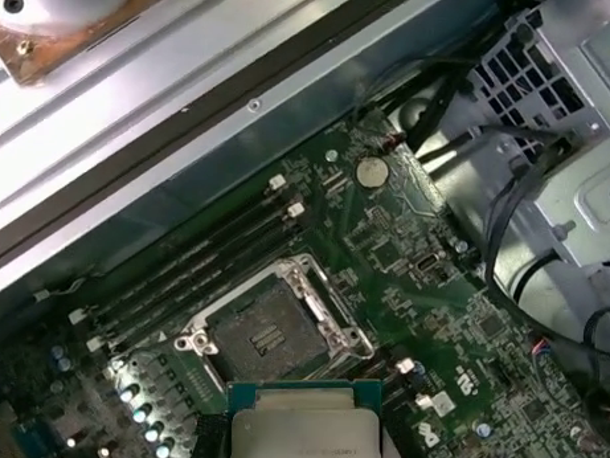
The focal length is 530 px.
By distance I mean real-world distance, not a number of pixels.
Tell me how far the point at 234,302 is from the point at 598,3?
0.836 feet

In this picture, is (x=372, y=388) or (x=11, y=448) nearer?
(x=372, y=388)

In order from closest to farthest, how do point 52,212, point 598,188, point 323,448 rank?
point 323,448 → point 52,212 → point 598,188

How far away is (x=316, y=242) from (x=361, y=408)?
18.6cm

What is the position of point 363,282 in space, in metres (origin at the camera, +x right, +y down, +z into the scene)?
(0.037, 0.034, 0.336)

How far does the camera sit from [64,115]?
353mm

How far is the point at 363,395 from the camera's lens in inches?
6.31

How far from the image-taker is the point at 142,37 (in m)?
0.359

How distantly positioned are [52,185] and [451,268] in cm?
27.1

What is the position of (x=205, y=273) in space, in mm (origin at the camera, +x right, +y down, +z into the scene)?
(-63, 28, 329)

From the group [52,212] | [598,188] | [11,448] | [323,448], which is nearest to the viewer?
[323,448]

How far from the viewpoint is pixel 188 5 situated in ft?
1.189

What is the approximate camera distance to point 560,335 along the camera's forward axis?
329 millimetres

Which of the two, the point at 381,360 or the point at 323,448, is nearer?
the point at 323,448

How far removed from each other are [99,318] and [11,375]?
69 mm

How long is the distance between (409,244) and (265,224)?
9.3 centimetres

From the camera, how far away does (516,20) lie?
0.287m

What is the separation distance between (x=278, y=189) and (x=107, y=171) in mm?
154

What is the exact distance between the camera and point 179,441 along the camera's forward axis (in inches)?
12.71

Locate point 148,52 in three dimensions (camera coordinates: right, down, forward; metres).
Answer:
(-0.109, -0.123, 0.359)

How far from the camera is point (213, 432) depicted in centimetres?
13.9

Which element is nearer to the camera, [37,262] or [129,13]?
[37,262]

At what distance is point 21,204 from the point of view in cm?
34.7
